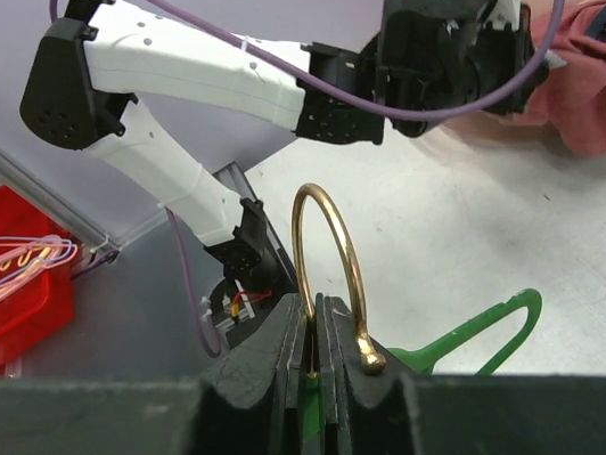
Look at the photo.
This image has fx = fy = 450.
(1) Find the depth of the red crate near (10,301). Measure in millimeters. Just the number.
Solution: 780
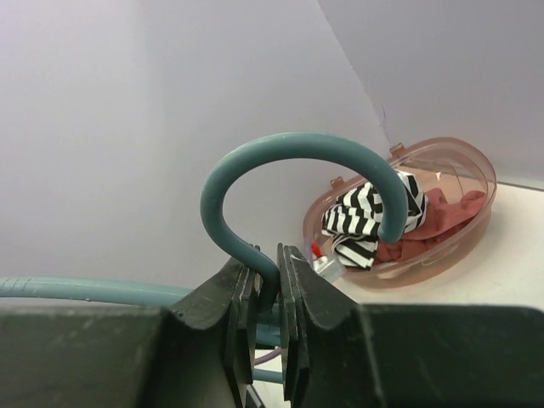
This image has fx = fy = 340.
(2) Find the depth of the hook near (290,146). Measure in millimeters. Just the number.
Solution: 81
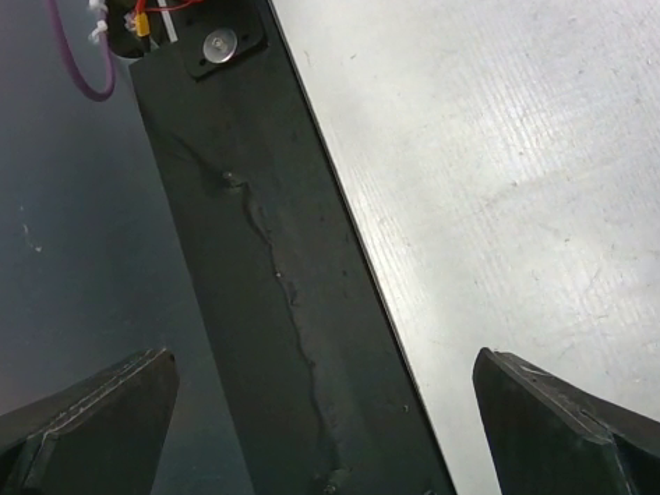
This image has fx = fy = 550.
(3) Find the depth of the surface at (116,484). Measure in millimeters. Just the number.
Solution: 104
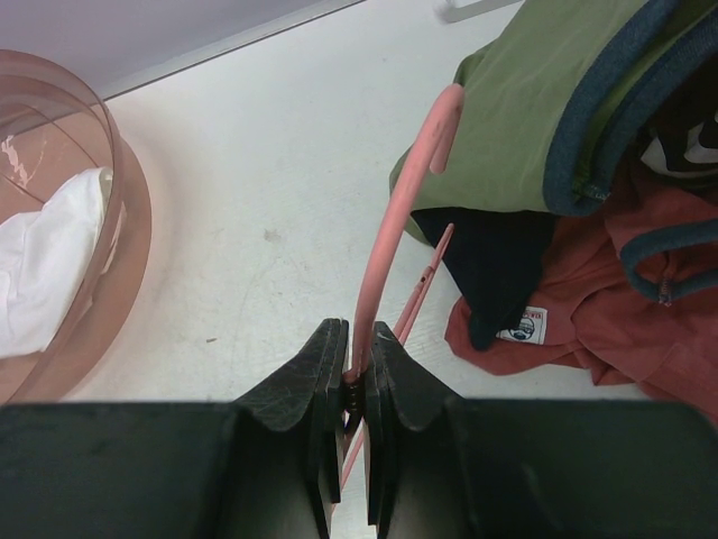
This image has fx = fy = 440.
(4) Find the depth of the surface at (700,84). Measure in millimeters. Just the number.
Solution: 237
